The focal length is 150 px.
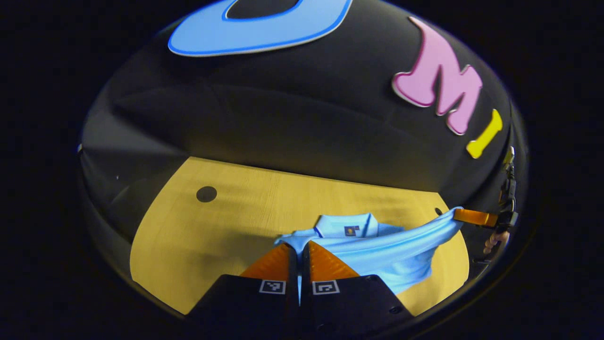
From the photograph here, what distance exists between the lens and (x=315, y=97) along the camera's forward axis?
21.4cm

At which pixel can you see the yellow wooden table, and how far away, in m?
(198, 235), 0.230 m

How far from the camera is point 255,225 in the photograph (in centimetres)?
29.6

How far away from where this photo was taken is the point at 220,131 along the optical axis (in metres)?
0.287

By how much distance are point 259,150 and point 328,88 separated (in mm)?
227

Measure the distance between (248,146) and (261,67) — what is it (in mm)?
214

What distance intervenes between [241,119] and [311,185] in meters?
0.276

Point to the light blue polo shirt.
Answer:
[377,255]

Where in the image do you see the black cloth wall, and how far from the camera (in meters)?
(282, 117), 0.253 meters

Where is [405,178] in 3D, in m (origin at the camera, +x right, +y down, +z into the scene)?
(0.341, 0.021, 0.442)

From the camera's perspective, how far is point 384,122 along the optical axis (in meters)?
0.251

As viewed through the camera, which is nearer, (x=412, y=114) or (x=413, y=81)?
(x=413, y=81)

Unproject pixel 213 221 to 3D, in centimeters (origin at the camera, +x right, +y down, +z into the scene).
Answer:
(-19.7, 11.8, 27.0)

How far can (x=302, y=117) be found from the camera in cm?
25.2

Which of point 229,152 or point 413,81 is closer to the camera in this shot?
point 413,81

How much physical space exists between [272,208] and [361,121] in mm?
285

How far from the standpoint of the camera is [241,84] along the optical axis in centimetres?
18.4

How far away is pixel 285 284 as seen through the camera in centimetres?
6.1

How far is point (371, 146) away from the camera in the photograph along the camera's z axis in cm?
31.2

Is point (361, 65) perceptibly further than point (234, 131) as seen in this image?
No
